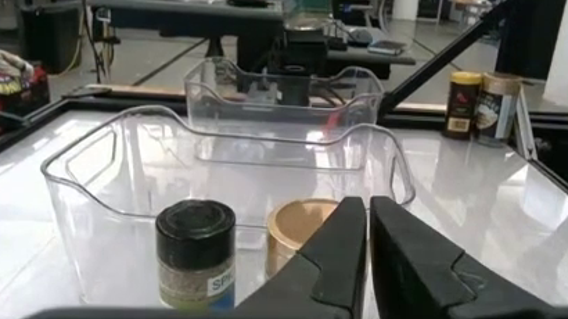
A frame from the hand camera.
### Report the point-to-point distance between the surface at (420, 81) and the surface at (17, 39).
roughly 417 cm

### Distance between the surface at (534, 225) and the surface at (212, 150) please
roughly 41 cm

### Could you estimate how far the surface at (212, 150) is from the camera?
roughly 62 cm

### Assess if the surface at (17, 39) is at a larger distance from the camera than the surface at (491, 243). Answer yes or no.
yes

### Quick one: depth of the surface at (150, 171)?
roughly 56 cm

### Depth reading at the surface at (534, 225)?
roughly 49 cm

